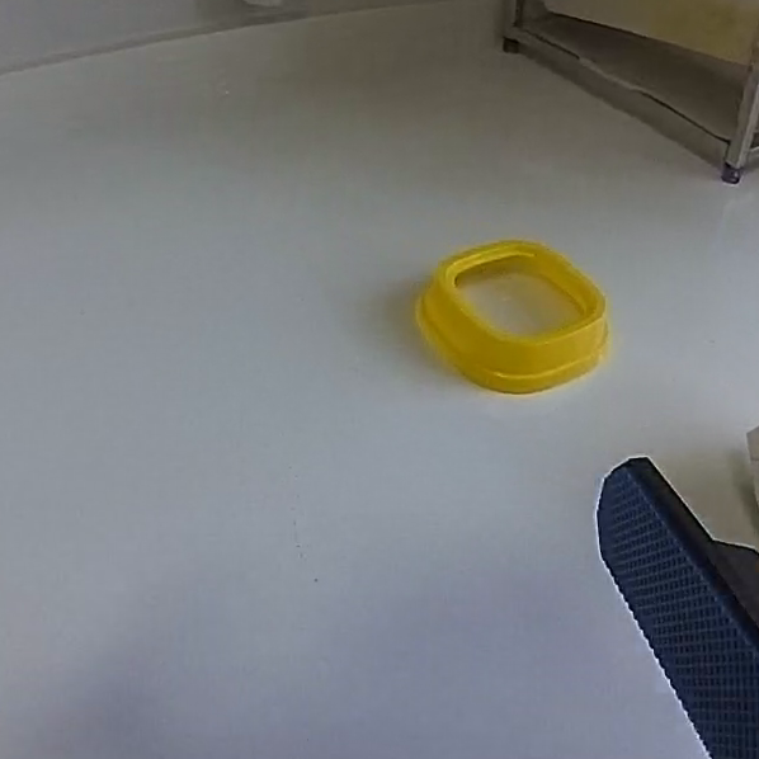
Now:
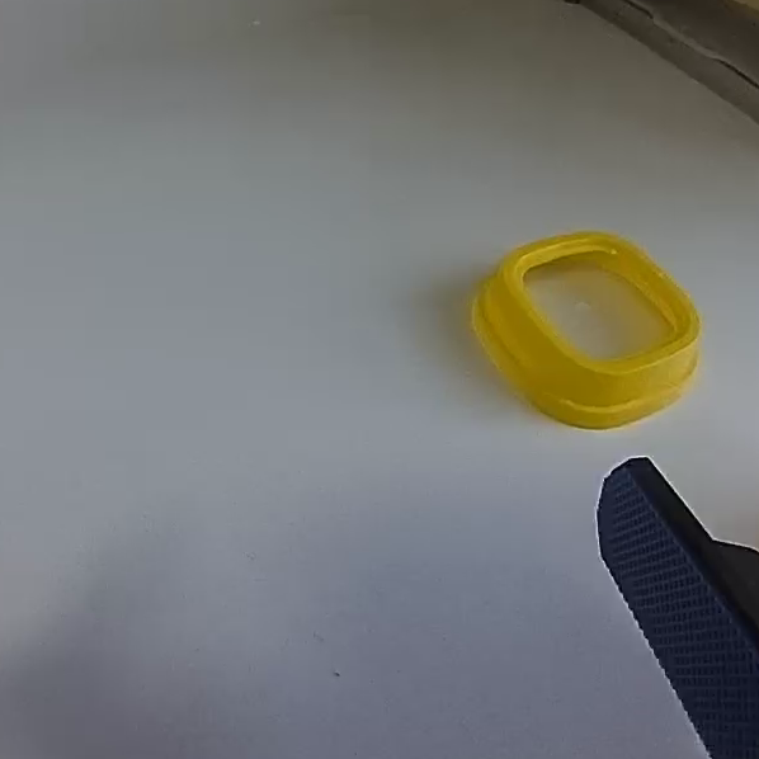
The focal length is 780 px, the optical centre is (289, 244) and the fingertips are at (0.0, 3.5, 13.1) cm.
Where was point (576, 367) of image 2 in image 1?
[503, 344]
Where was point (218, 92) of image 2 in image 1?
[200, 150]
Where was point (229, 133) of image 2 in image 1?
[210, 184]
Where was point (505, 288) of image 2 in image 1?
[441, 290]
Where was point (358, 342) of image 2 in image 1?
[320, 339]
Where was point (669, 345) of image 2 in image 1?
[580, 322]
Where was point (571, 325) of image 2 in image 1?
[497, 313]
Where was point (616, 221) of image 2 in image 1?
[537, 230]
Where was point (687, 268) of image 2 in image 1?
[599, 263]
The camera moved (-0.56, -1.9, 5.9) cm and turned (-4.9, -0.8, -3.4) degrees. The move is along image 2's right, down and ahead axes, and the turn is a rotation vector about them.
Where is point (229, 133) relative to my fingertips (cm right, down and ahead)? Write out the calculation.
Same point in image 1: (210, 184)
Lens distortion: small
With the camera's turn undone = (210, 184) rotated by (4.9, 0.8, 3.4) degrees = (226, 112)
Shift in y = 112 - 133 = -21 px
Pixels from centre = 112 - 244 = -132 px
Depth = (focal length * move down - pixels from centre * move ahead) / shift = (780 * (-1.9) - (-132) * 5.9) / (-21) = (-1482 - (-778.8)) / (-21) = -703.2 / (-21) = 33.5 cm
Right of the camera = (x - centre x) * depth / focal length = (229 - 289) * 33.5 / 780 = -2.6 cm
Down from the camera = (y - centre y) * depth / focal length = (133 - 244) * 33.5 / 780 = -4.8 cm
From the fingertips = (right, down, depth) - fingertips = (-2.6, -4.8, 33.5) - (0.0, 3.5, 13.1) = (-2.6, -8.3, 20.4) cm
Would the fingertips close on that exact spot? no
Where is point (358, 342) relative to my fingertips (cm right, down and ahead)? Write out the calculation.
Same point in image 1: (320, 339)
Lens distortion: small
With the camera's turn undone = (320, 339) rotated by (4.9, 0.8, 3.4) degrees = (327, 274)
Shift in y = 274 - 342 = -68 px
Pixels from centre = 274 - 244 = 30 px
Depth = (focal length * move down - pixels from centre * move ahead) / shift = (780 * (-1.9) - 30 * 5.9) / (-68) = (-1482 - 177) / (-68) = -1659 / (-68) = 24.4 cm
Right of the camera = (x - centre x) * depth / focal length = (358 - 289) * 24.4 / 780 = 2.2 cm
Down from the camera = (y - centre y) * depth / focal length = (342 - 244) * 24.4 / 780 = 3.1 cm
From the fingertips = (right, down, depth) - fingertips = (2.2, 3.1, 24.4) - (0.0, 3.5, 13.1) = (2.2, -0.4, 11.3) cm
Would the fingertips close on that exact spot? no
